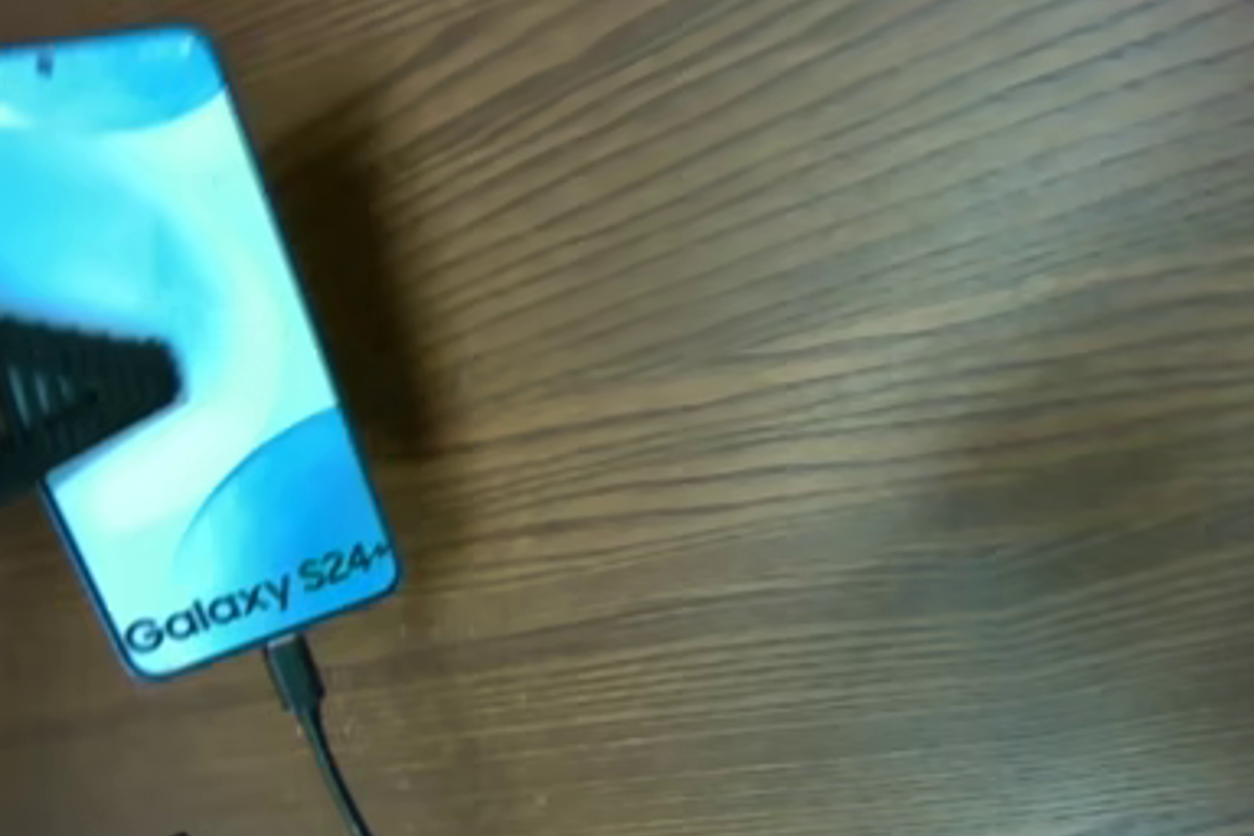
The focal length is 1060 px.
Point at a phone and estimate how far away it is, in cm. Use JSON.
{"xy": [63, 148], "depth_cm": 24.5}
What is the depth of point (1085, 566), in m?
0.311
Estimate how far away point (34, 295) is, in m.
0.250
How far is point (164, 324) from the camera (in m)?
0.262
